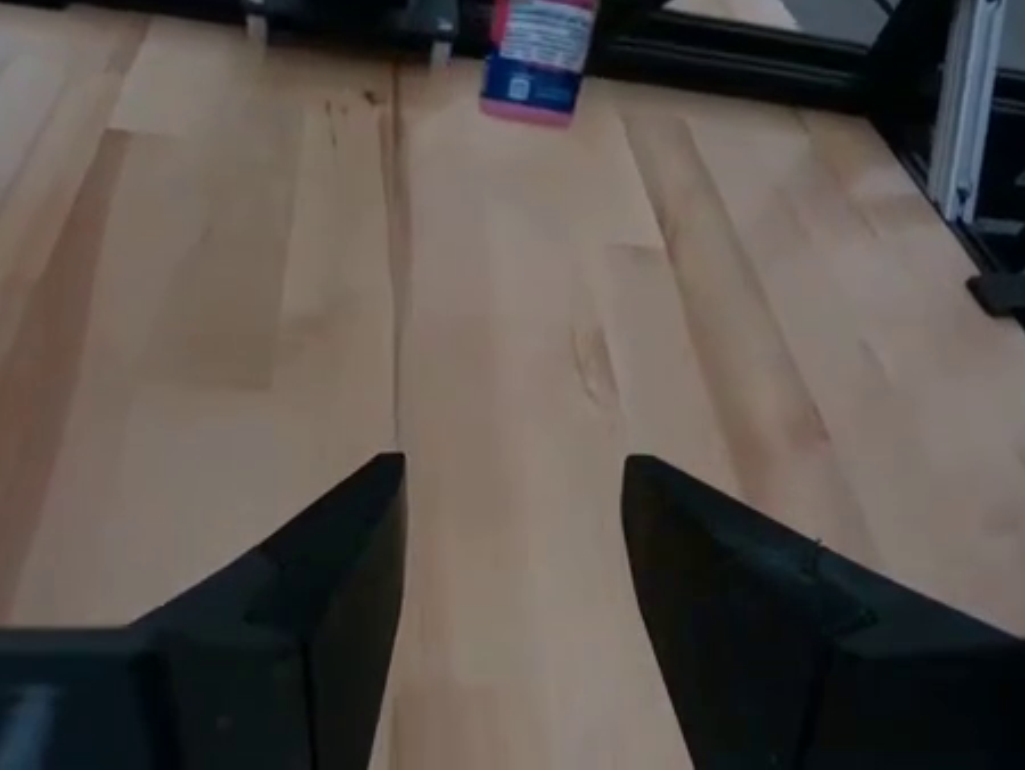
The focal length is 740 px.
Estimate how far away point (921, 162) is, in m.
0.472
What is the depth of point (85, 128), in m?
0.350
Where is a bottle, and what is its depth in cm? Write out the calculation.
Pixel: (543, 10)
Opposite edges: (493, 27), (588, 40)
Size in the image = sqrt((588 - 493)^2 + (40 - 27)^2) = 96 px
Real size ≈ 3.6 cm
Depth = focal length * real size / size in the image = 740 * 3.6 / 96 = 27.8 cm
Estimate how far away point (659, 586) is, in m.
0.092
